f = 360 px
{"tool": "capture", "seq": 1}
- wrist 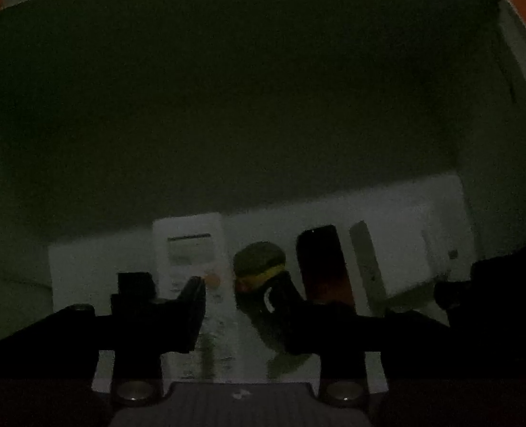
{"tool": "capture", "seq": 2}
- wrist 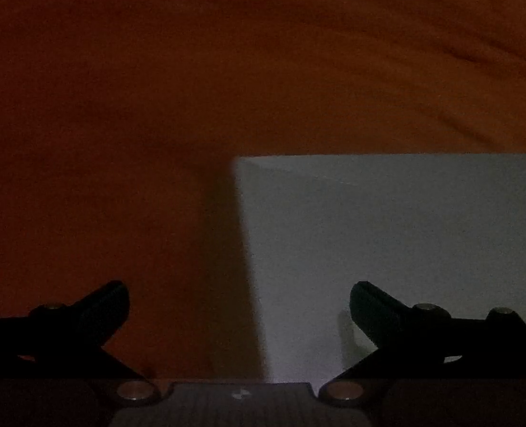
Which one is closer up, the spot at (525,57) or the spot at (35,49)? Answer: spot at (35,49)
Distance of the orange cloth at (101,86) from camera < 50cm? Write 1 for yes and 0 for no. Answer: 1
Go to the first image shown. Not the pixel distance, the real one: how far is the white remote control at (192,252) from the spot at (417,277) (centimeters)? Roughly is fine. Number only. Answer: 15
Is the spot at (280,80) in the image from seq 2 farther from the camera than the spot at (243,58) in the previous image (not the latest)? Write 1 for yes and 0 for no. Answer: 1
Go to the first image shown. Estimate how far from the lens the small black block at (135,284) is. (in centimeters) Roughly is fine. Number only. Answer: 21
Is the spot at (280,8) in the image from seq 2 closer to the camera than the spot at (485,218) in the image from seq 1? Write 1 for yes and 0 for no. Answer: 0
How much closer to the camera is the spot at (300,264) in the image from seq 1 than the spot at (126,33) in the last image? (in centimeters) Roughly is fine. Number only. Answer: 3
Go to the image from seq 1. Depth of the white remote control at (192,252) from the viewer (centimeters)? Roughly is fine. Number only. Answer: 21
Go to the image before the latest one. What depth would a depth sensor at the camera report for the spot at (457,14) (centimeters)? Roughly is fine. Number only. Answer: 19
